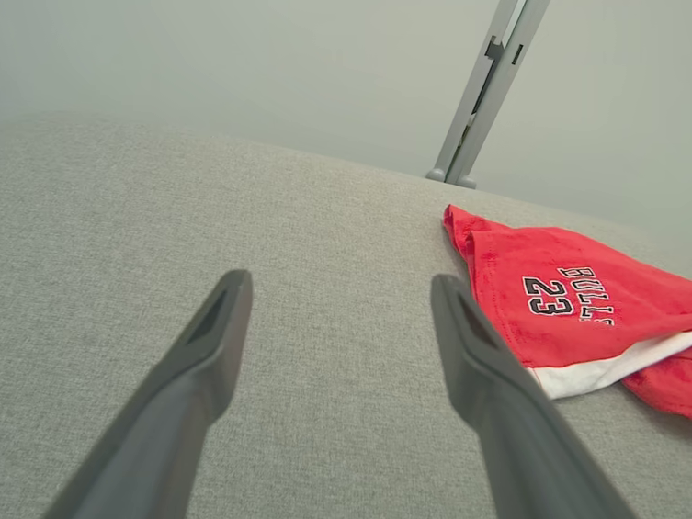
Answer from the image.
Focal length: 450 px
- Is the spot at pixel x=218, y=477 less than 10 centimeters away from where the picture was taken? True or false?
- false
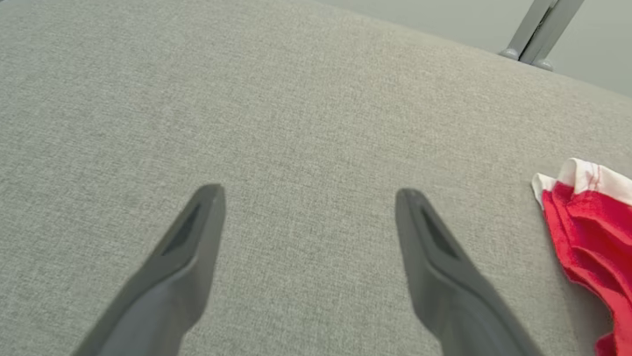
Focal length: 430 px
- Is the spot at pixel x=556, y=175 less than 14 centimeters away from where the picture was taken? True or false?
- false
